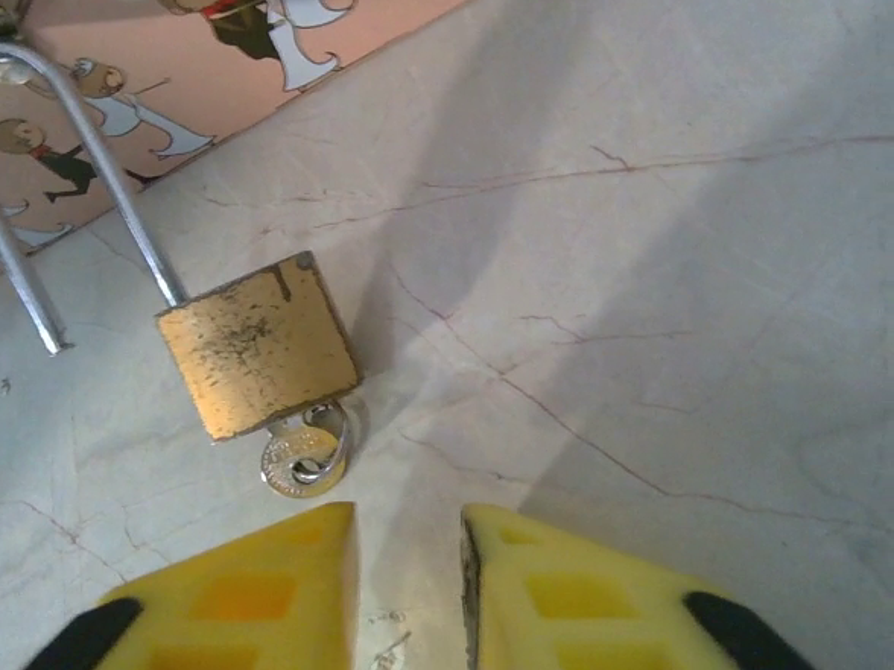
Input: Pushing the silvery key located at (x=303, y=461) leftward: does that bring it nearer the image centre?
Output: No.
Input: Which of the small brass padlock located at (x=254, y=344) or the silvery key located at (x=303, y=461) survives longer if the picture is cropped upward from its bottom?
Output: The small brass padlock.
Input: Want the silvery key located at (x=303, y=461) closer to the image centre? Push it from which side, right or left?
Output: Left.
Input: To put the pink box located at (x=149, y=79) at the image centre by turning the camera, should the camera turn left or right?
Output: Left.
